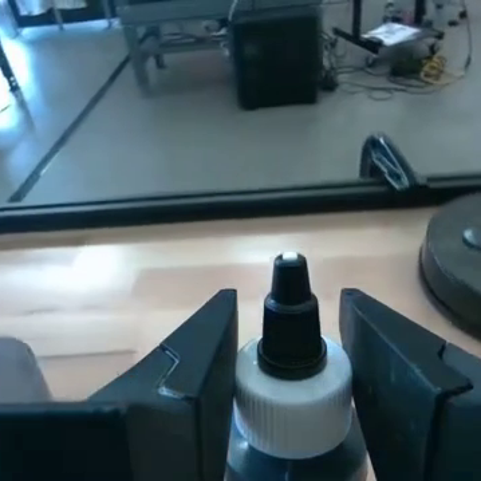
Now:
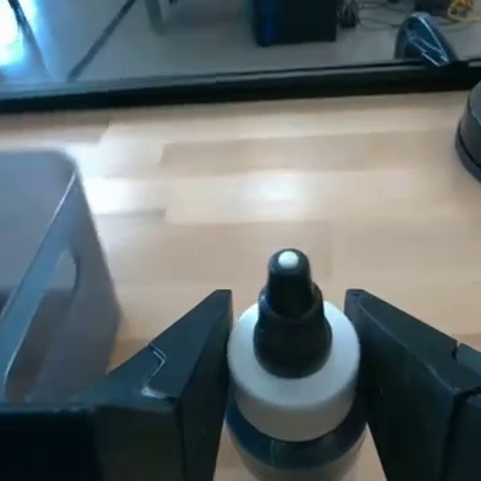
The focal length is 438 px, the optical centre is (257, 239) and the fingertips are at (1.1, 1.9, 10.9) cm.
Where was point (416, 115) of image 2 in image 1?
[383, 236]
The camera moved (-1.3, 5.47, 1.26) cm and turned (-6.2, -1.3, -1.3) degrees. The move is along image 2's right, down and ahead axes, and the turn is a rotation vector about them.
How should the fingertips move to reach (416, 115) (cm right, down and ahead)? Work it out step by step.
In image 1: (383, 236)
Lens distortion: small
Without the rotation = (383, 236) rotated by (6.2, 1.3, 1.3) degrees = (395, 191)
Disparity in y = 191 - 115 = 76 px
Pixels from centre = 191 - 239 = -48 px
Depth = (focal length * move down - pixels from centre * move ahead) / disparity = (438 * 5.47 - (-48) * 1.26) / 76 = (2395.86 - (-60.48)) / 76 = 2456.34 / 76 = 32.3 cm
Right of the camera = (x - centre x) * depth / focal length = (416 - 257) * 32.3 / 438 = 11.7 cm
Down from the camera = (y - centre y) * depth / focal length = (115 - 239) * 32.3 / 438 = -9.1 cm
From the fingertips = (right, down, depth) - fingertips = (11.7, -9.1, 32.3) - (1.1, 1.9, 10.9) = (10.6, -11.0, 21.4) cm
Would the fingertips close on that exact spot? no
